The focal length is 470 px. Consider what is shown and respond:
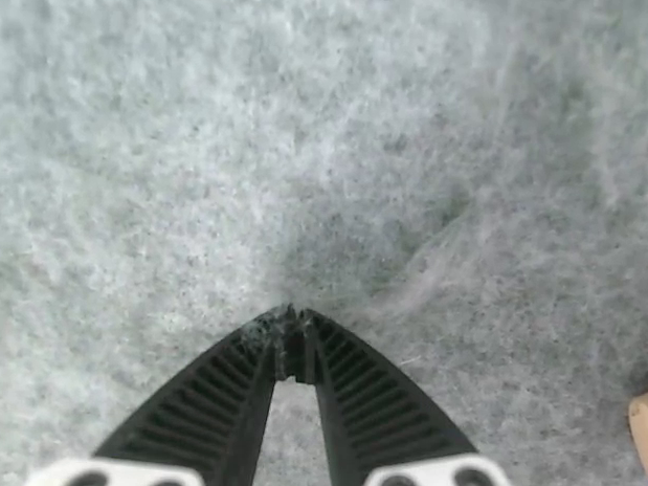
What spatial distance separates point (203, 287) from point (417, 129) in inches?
2.55

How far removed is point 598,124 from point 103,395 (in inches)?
5.48

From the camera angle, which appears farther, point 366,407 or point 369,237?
point 369,237

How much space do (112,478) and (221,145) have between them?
0.070 meters

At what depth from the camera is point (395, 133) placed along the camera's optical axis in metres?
0.110

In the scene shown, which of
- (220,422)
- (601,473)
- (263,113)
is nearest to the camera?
(220,422)

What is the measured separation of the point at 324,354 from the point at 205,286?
35 millimetres

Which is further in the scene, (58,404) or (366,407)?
(58,404)

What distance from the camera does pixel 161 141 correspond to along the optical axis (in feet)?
0.359

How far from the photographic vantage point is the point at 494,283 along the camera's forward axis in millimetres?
119

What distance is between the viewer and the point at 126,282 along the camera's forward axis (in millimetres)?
118

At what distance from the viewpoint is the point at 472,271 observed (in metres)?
0.117

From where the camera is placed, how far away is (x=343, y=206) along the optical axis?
114mm

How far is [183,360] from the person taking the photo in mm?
124

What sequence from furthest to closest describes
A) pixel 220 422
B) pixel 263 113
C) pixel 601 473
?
1. pixel 601 473
2. pixel 263 113
3. pixel 220 422

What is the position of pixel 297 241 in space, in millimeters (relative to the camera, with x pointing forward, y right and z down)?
(117, -6, 0)

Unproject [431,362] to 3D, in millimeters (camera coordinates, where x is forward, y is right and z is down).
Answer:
(124, 28, 32)

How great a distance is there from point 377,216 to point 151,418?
0.214 ft

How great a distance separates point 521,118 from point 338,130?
42mm

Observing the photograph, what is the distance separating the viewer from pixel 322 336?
11.3 centimetres

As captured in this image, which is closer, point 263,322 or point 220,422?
point 220,422

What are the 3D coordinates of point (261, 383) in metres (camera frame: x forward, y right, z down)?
(0.101, -0.013, 0.030)

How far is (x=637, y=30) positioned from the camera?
10.3 cm
